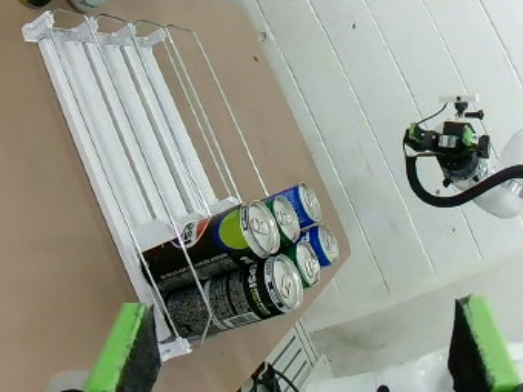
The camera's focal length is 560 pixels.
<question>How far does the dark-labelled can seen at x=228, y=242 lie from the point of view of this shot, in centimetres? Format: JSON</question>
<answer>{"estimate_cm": 49.7}</answer>
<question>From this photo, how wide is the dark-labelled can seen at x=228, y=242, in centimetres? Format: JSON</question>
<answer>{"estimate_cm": 5.2}</answer>
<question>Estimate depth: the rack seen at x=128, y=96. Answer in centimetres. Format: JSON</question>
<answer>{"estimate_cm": 66.9}</answer>
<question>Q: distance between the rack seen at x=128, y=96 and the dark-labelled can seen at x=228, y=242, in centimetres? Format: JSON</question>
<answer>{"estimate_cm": 25.4}</answer>
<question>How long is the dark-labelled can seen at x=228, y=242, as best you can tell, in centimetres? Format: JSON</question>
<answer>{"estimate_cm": 13.5}</answer>
